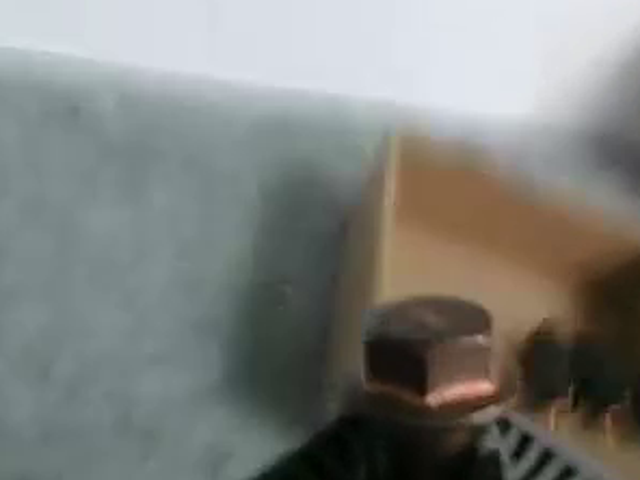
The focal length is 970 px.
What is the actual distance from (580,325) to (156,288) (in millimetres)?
193

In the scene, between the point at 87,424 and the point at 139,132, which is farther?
the point at 139,132

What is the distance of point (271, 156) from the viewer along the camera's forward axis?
454mm

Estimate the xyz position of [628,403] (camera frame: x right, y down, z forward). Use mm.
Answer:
(124, 66, 380)

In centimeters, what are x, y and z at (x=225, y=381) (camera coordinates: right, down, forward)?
(-3.2, 4.8, 34.0)

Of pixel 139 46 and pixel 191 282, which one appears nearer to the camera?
pixel 191 282

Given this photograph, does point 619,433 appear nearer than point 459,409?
No

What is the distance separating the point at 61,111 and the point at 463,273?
0.181 m

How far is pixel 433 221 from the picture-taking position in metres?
0.447

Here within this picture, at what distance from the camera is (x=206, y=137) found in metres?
0.447

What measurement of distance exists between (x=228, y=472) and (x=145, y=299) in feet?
0.252

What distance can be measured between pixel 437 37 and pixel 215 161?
16.3 centimetres

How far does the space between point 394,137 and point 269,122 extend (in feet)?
0.260

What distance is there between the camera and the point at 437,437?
115 millimetres

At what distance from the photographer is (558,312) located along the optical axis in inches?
17.31

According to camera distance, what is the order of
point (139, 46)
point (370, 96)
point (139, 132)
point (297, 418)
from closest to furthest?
1. point (297, 418)
2. point (139, 132)
3. point (139, 46)
4. point (370, 96)

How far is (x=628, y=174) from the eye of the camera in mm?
580

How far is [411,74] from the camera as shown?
0.540 m

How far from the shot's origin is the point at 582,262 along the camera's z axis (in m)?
0.455

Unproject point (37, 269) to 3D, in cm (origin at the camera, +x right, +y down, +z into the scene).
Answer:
(-9.5, 1.0, 35.2)

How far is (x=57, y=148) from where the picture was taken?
404mm

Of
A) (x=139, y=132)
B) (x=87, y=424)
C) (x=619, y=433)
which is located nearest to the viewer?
(x=87, y=424)

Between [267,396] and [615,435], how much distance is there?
0.139m
